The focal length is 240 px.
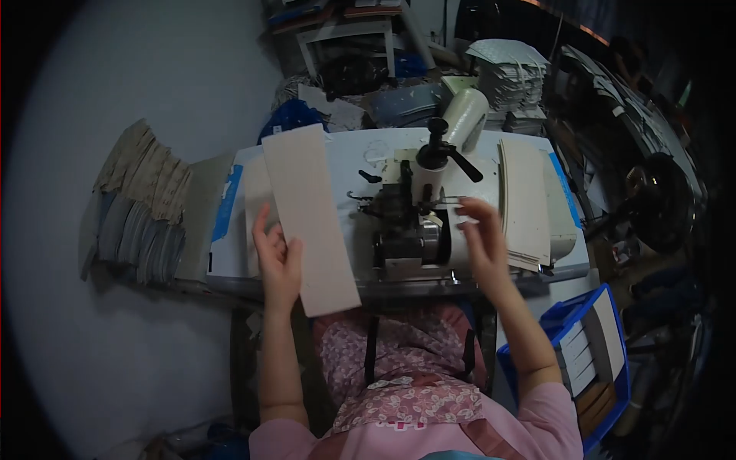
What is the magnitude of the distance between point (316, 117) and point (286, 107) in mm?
247

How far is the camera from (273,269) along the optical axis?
29.9cm

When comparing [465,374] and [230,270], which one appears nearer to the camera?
[465,374]

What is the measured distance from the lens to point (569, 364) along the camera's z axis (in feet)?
1.33

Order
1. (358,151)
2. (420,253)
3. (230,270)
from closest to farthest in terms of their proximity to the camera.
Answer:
(420,253), (230,270), (358,151)

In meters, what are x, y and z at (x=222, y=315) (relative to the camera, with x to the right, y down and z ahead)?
(-0.642, 0.355, 0.899)

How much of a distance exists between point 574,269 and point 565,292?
0.858 feet

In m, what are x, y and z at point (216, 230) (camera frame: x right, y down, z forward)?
(-0.460, -0.021, 0.641)

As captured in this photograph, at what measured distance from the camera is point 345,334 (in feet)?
2.10

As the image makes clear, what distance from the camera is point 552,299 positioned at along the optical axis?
642 millimetres

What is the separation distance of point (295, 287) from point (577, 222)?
2.609ft

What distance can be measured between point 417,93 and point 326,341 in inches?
64.86

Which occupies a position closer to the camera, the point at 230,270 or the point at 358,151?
the point at 230,270

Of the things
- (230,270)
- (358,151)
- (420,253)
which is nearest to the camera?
(420,253)

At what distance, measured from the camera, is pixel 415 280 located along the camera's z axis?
0.51 m

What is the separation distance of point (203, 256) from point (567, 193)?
1.19 m

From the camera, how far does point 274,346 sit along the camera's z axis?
30.7 cm

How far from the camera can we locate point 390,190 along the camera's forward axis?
1.545 feet

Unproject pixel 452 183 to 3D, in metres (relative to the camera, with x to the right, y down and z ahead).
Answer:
(0.296, -0.179, 0.723)

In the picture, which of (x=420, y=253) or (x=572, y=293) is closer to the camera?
(x=420, y=253)

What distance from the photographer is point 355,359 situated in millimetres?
569

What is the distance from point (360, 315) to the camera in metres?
0.76

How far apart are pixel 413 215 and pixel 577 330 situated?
611 millimetres
